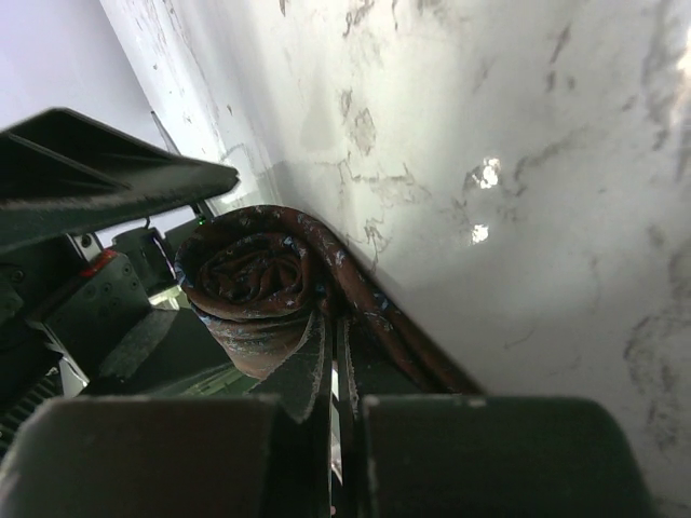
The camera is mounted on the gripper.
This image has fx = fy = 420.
Which of these is closer to the viewer: the surface at (444, 44) or the surface at (55, 27)? Reply in plain English. -> Weighing the surface at (444, 44) against the surface at (55, 27) for camera distance, the nearer is the surface at (444, 44).
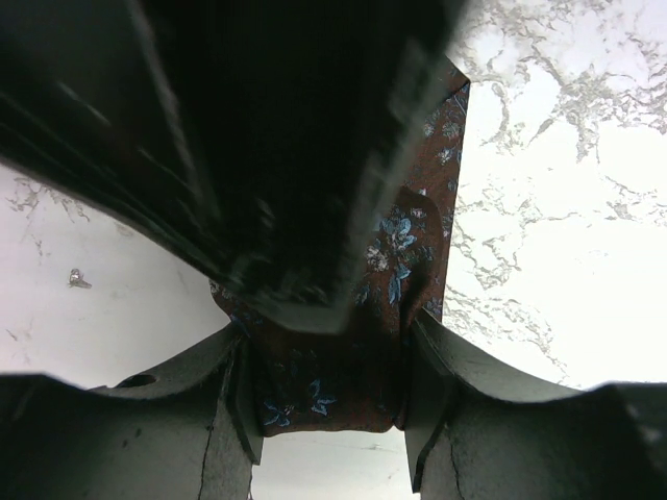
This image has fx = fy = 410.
Which of these is closer to the viewer: the surface at (416, 299) or the surface at (66, 357)? Reply in plain English. -> Weighing the surface at (416, 299) against the surface at (66, 357) for camera distance, the nearer is the surface at (416, 299).
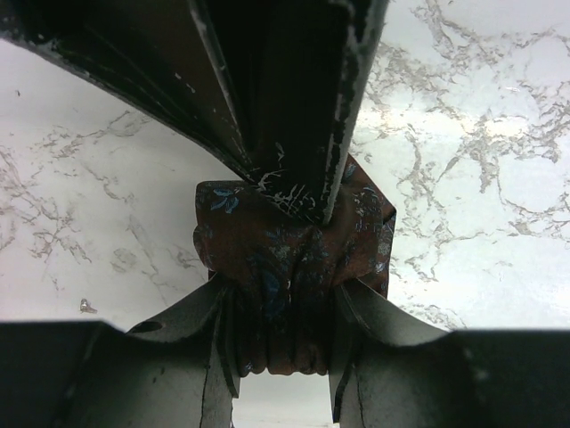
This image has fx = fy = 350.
Which of these is closer to the viewer: the surface at (281, 193) or the surface at (29, 24)? Reply in plain English. -> Weighing the surface at (281, 193) against the surface at (29, 24) for camera distance, the nearer is the surface at (29, 24).
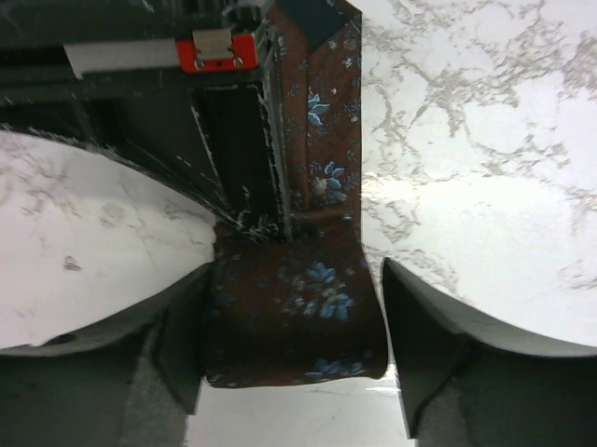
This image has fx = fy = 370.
Which of these is closer to the viewer: the surface at (52, 22) or the surface at (481, 281)? Reply in plain English. -> Weighing the surface at (52, 22) against the surface at (481, 281) for camera distance, the nearer is the surface at (52, 22).
